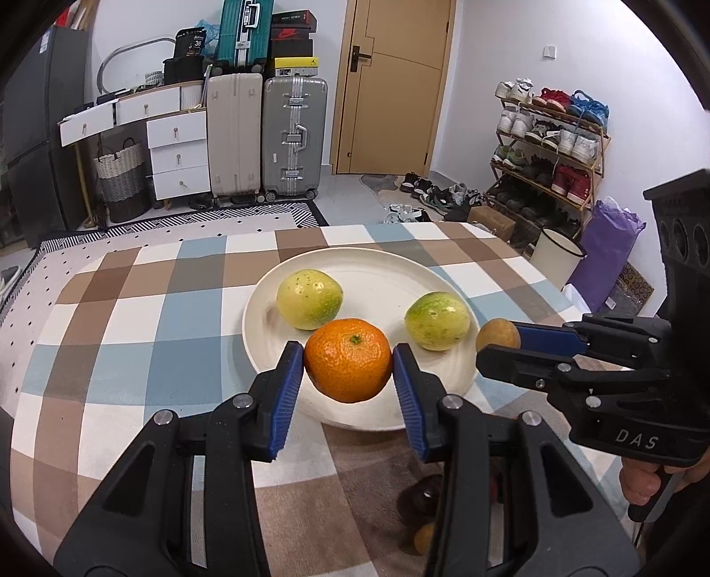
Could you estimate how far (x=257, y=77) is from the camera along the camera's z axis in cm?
106.5

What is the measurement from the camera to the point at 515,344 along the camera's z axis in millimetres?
128

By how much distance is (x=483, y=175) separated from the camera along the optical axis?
1.765 metres

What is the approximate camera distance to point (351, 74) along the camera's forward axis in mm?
1576

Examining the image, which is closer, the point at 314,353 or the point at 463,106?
the point at 314,353

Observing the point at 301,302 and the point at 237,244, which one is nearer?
the point at 301,302

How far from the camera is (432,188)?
1.796m

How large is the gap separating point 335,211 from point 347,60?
1.185m

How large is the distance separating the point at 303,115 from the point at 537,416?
152.4cm

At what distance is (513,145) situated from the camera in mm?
1339

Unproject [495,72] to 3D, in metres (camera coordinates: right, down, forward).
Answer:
(1.070, -1.488, 1.334)

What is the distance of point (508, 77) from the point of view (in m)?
1.252

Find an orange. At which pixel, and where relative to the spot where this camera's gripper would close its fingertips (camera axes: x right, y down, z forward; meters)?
(349, 358), offset (0.001, -0.001, -0.020)

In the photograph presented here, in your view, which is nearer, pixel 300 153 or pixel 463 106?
pixel 300 153

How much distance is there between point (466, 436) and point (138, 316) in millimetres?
281

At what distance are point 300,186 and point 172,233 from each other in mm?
758

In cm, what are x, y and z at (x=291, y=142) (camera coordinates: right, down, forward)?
(-29.9, -72.8, 132.7)

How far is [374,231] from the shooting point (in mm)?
391
